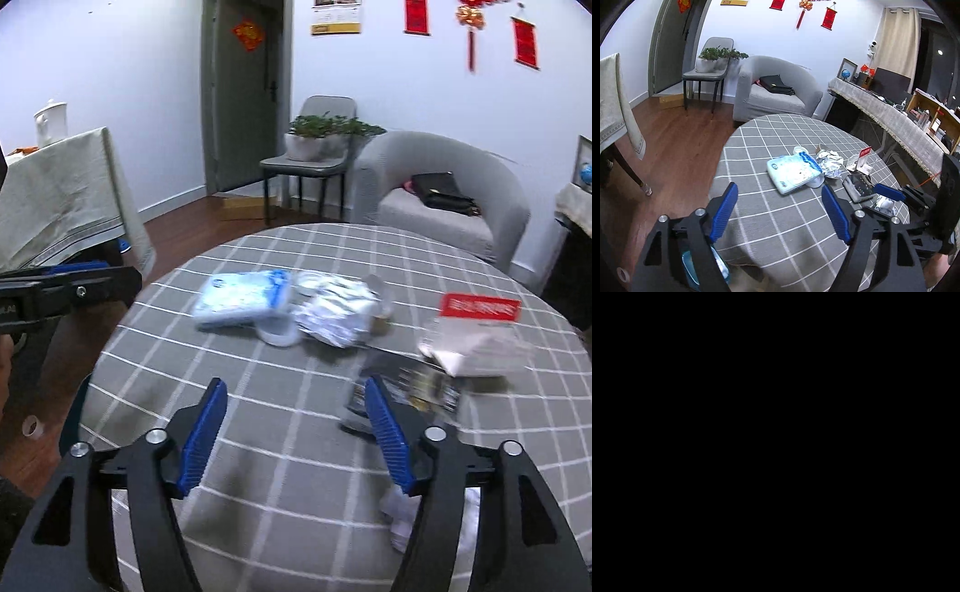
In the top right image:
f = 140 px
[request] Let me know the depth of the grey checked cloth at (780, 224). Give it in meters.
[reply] about 0.153 m
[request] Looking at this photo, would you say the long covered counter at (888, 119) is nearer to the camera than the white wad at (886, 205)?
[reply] nope
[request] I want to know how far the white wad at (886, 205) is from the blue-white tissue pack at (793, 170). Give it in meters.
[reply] about 0.194 m
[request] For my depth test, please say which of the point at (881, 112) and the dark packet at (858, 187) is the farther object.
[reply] the point at (881, 112)
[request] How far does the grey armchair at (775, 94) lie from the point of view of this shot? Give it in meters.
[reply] about 1.148 m
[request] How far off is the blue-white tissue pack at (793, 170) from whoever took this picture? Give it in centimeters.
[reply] about 20.5 cm
